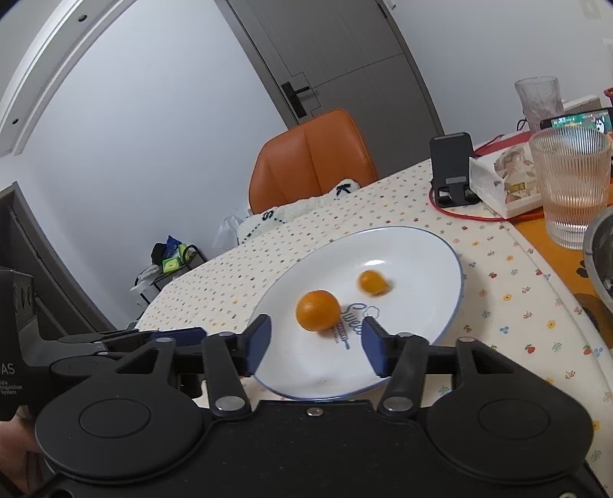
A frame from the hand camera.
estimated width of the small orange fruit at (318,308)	41 millimetres
